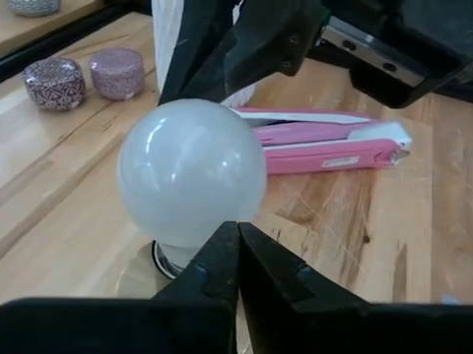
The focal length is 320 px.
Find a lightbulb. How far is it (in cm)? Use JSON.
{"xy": [190, 163], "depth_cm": 10.9}
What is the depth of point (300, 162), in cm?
29.4
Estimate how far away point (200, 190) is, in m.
0.111
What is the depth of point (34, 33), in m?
0.489
